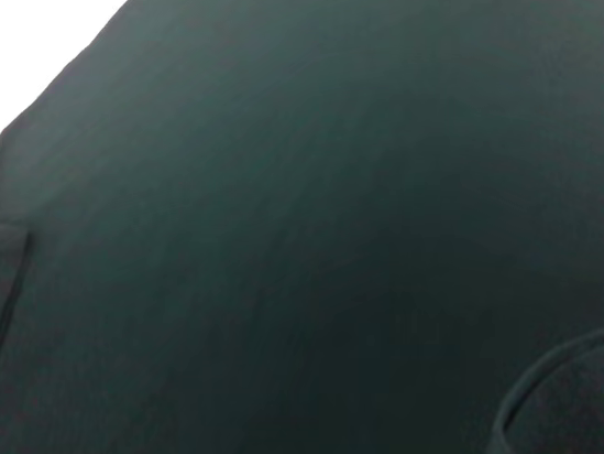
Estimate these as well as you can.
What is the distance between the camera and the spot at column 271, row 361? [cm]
Roughly 31.5 centimetres.
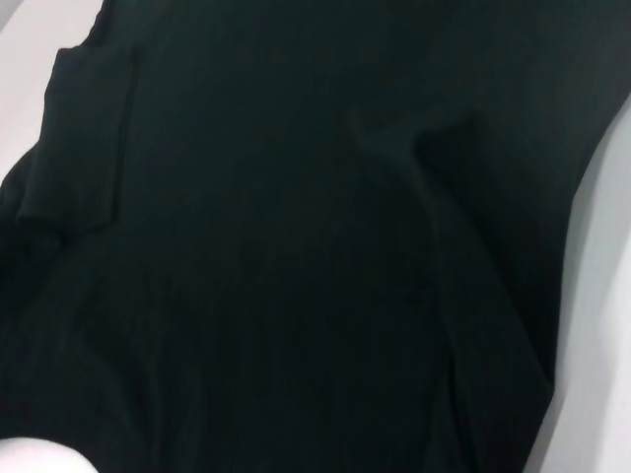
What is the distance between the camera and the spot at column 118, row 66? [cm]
Roughly 48.7 centimetres.
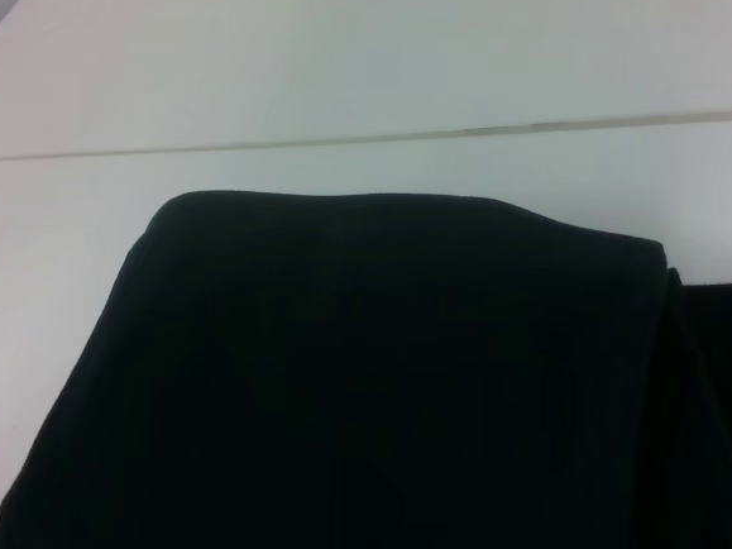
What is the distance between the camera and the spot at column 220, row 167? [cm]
Roughly 42.2 centimetres.
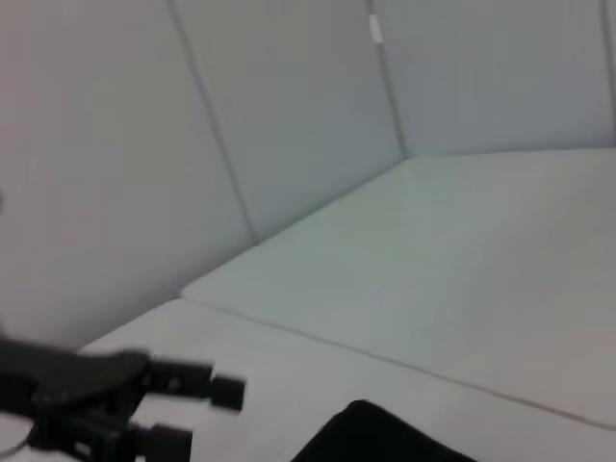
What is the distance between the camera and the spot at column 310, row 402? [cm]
Roughly 50.8 centimetres.
